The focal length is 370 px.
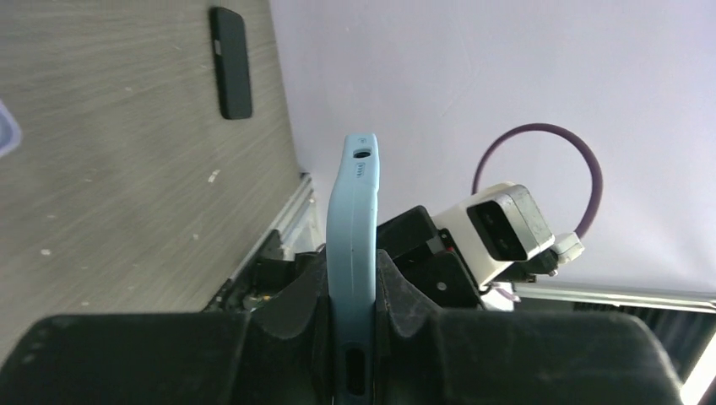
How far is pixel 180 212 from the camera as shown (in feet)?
1.469

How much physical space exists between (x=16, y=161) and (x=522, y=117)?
28.61 inches

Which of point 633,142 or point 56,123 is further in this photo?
point 633,142

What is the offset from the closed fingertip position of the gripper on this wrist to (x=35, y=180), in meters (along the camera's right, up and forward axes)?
(-0.253, 0.037, 0.137)

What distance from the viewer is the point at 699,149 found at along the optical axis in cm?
66.6

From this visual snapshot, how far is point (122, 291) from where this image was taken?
369 mm

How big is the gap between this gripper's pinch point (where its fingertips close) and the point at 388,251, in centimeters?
9.5

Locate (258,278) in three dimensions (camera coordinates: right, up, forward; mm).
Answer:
(-165, -126, 604)

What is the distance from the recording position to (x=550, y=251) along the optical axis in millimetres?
230

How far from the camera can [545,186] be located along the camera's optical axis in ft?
2.486

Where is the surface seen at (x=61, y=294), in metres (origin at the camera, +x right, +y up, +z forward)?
(-0.254, -0.078, 0.309)

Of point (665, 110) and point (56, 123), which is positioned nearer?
point (56, 123)

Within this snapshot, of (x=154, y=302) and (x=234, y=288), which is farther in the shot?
(x=234, y=288)

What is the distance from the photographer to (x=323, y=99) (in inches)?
29.57

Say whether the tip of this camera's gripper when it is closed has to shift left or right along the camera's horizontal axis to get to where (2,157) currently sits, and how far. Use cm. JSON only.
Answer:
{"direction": "left", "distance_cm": 25.7}

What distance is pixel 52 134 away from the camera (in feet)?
0.976

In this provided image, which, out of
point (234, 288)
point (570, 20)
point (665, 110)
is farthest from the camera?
point (665, 110)

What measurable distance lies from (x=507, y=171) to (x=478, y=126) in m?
0.118

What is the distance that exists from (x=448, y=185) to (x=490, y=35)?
0.303m

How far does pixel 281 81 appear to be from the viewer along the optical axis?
2.334 ft

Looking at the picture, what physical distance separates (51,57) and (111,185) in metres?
0.117

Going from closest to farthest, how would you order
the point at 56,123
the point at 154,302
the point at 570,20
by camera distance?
the point at 56,123 → the point at 154,302 → the point at 570,20

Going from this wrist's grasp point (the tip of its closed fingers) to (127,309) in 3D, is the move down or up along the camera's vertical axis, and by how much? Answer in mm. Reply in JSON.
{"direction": "down", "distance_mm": 92}

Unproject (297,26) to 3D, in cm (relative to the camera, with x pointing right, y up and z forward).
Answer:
(-11.5, 33.5, 68.8)

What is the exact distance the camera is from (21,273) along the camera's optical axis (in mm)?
279

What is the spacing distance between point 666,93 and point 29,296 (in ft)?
2.985

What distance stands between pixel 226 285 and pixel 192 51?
1.080ft
